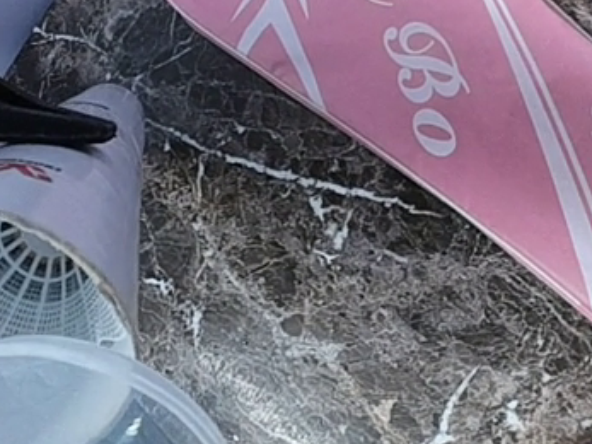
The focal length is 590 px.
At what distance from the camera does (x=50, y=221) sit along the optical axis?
4.23 inches

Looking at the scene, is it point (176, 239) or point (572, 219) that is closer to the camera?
point (572, 219)

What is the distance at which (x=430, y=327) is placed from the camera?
34.8cm

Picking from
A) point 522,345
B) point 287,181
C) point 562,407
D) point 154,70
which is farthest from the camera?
point 154,70

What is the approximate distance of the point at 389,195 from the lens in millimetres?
382

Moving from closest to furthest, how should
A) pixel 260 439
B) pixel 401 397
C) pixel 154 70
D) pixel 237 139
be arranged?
pixel 401 397
pixel 260 439
pixel 237 139
pixel 154 70

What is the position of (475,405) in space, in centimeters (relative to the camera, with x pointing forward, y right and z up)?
(32.4, 10.7, -10.7)

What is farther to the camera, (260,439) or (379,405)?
(260,439)

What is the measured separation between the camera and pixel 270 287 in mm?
403

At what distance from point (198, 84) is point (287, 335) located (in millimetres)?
227

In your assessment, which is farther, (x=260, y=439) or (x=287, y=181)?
(x=287, y=181)

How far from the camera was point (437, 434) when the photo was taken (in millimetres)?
328

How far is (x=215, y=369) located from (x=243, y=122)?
18.9cm

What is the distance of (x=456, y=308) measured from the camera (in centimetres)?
34.4

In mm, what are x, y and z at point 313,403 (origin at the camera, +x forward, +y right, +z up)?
(366, 12, -117)

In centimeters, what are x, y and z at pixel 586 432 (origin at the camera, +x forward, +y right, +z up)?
(29.1, 16.6, -11.8)

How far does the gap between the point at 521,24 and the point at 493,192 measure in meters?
0.114

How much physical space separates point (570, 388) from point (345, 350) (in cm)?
14.3

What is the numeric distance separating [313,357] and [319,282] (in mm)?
50

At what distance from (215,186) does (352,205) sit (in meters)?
0.114

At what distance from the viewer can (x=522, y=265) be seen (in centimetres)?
32.9

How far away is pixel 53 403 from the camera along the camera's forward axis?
105 millimetres

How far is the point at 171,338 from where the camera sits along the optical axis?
427mm
